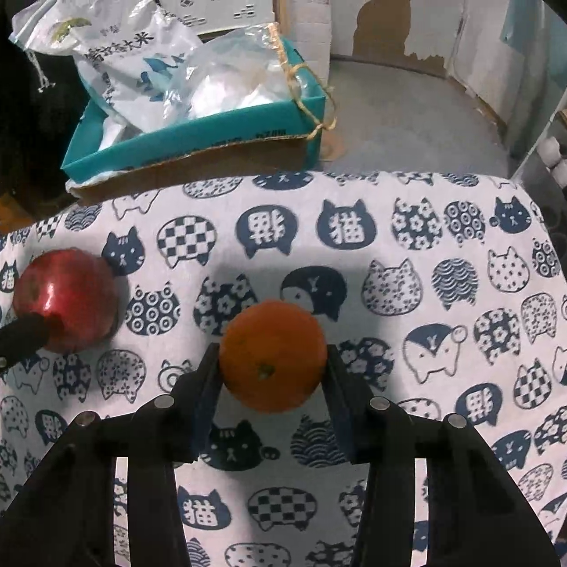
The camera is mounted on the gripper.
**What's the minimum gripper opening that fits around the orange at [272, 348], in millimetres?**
Approx. 40 mm

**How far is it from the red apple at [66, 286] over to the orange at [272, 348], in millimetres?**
Approx. 116 mm

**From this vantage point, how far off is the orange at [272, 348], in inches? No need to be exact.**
Approx. 4 in

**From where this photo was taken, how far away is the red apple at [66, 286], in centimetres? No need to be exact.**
Approx. 12 cm

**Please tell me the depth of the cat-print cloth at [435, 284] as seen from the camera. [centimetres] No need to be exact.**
Approx. 15 cm

